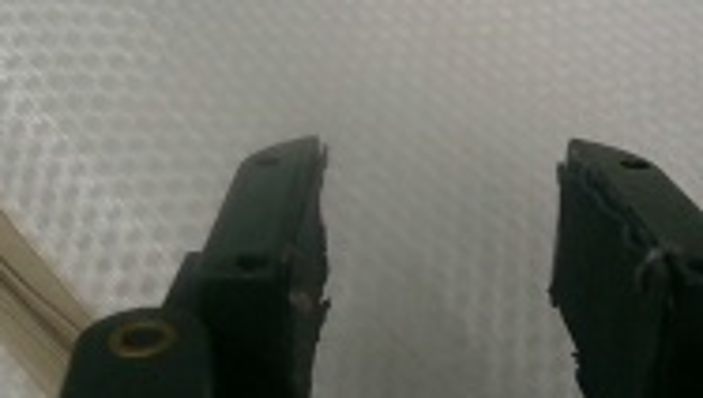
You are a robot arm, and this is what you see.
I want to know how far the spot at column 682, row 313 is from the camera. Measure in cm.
Around 7.6 centimetres.
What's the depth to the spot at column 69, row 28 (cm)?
Around 15.7 centimetres.
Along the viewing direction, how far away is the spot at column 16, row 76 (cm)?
Around 15.0 centimetres.
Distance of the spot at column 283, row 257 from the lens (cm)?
Around 7.8 centimetres.
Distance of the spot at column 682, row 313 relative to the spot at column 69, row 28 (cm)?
Around 12.5 centimetres.
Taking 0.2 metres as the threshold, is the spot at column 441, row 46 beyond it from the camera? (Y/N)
N.
